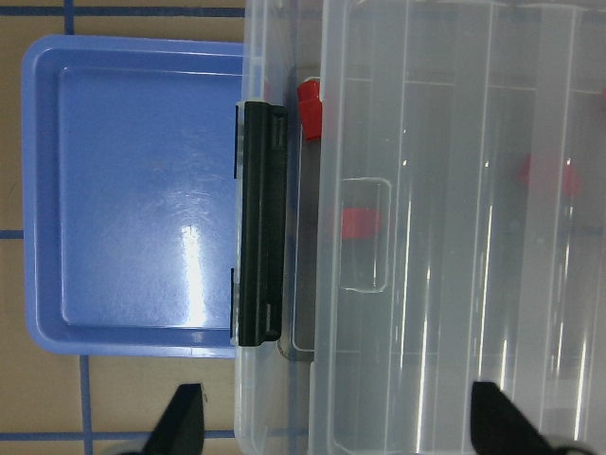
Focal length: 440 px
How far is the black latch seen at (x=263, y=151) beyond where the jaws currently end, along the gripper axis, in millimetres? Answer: It's 166 mm.
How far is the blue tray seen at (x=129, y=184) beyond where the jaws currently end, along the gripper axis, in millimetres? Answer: It's 332 mm.
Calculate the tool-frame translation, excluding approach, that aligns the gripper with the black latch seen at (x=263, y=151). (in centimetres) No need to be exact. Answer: It's 4 cm to the left and 10 cm up in the gripper's frame.
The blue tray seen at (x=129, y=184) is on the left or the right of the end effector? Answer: Confirmed: left.
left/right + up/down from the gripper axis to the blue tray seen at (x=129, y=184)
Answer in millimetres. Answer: The alignment correction needed for the blue tray seen at (x=129, y=184) in the end effector's frame is 207 mm to the left and 73 mm up.
